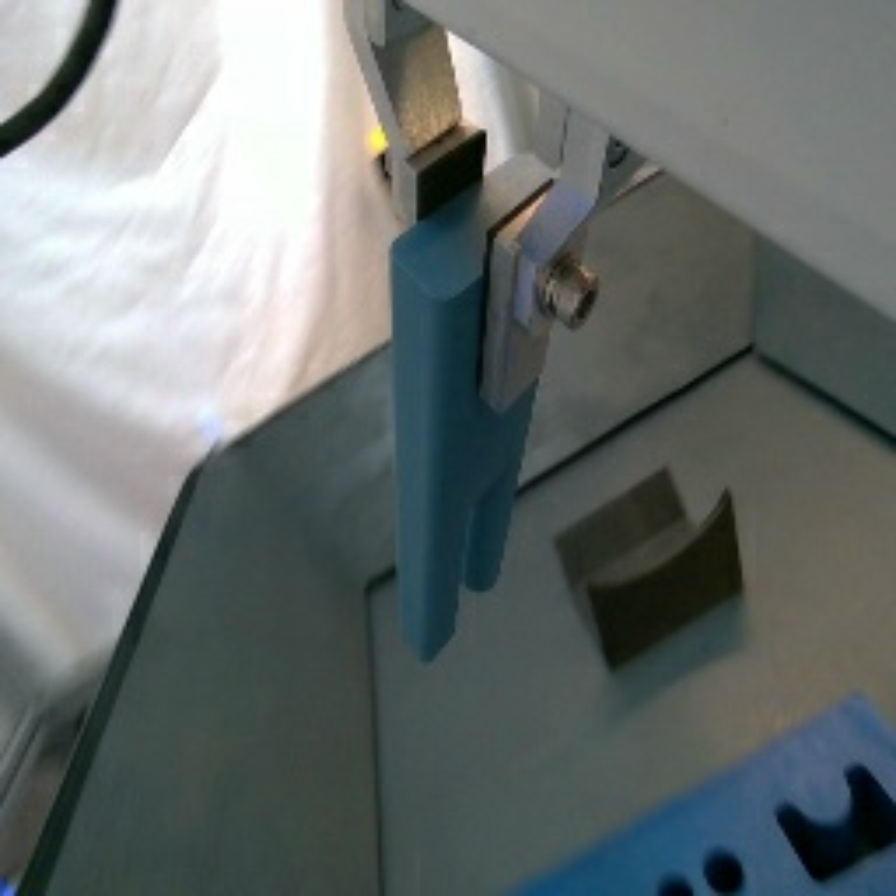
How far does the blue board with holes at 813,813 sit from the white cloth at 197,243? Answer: 74.1 centimeters
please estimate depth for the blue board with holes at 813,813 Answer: 27.8 centimeters
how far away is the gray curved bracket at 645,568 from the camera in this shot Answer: 41.6 centimeters
